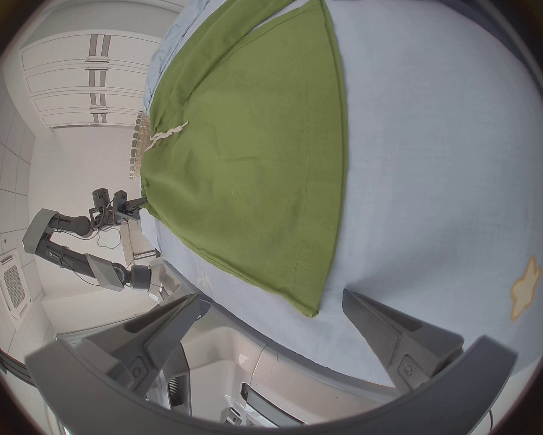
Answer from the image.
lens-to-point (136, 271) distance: 13.9 in
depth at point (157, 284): 14.2 in
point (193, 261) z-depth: 9.4 in
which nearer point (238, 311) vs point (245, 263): point (245, 263)
